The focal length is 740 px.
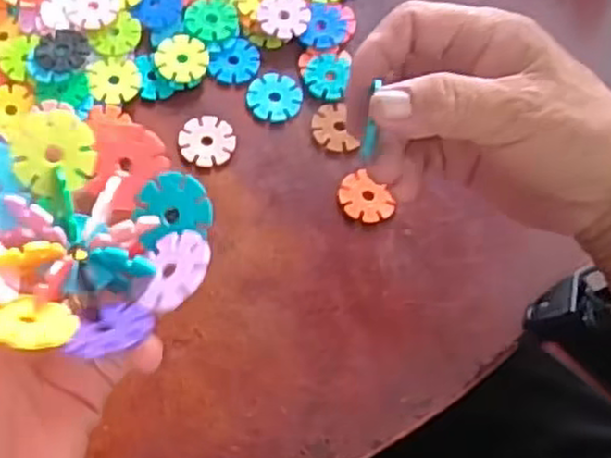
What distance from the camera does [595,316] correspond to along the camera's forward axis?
1.138 feet

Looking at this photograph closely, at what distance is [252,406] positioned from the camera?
14.32 inches

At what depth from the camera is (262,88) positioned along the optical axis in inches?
17.34

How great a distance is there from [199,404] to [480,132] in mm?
184

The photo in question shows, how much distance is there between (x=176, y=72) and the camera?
0.43 metres

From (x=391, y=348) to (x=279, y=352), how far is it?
58mm

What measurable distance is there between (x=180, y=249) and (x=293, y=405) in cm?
14.0

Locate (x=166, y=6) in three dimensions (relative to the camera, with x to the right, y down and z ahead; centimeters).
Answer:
(-8.6, -13.4, 44.8)

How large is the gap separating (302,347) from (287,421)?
0.131ft

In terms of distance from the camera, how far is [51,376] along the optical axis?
0.27 meters

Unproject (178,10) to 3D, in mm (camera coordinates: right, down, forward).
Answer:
(-79, -131, 449)

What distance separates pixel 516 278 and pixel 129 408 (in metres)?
0.22

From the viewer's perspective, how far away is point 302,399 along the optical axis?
0.37m

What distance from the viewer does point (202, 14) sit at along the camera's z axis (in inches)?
17.71

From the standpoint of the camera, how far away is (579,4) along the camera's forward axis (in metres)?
0.50

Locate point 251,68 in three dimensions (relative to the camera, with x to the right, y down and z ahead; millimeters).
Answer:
(-34, -95, 445)

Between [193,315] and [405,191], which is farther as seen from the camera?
[193,315]

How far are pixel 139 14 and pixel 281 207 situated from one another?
5.88 inches

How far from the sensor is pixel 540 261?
1.369 ft
